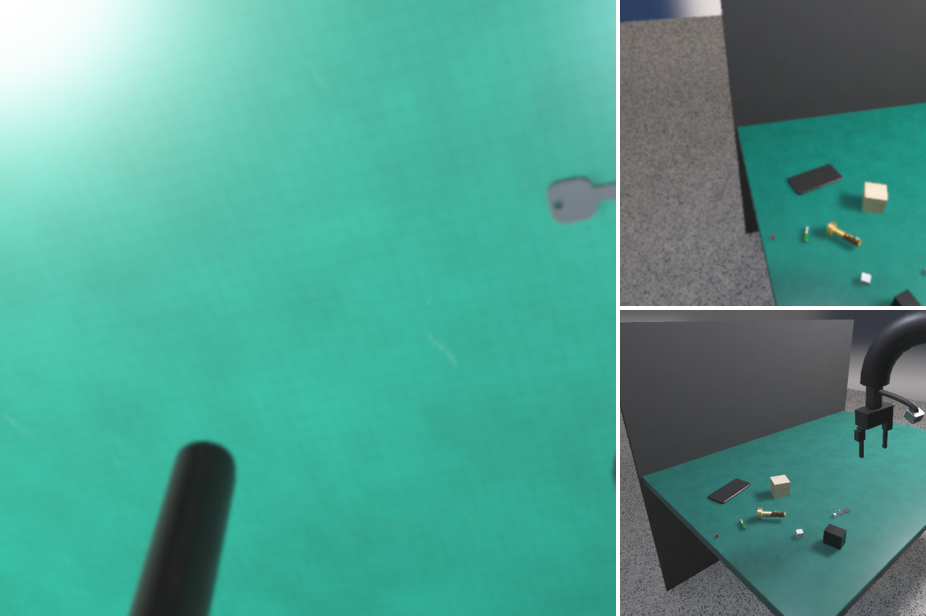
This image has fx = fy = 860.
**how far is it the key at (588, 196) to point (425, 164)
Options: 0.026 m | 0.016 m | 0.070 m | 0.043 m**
0.070 m

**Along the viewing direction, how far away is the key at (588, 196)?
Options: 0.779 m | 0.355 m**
0.355 m

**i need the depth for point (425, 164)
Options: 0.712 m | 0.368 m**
0.368 m

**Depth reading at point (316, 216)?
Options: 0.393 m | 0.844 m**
0.393 m

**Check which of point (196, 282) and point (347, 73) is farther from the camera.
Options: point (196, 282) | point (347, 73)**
point (196, 282)

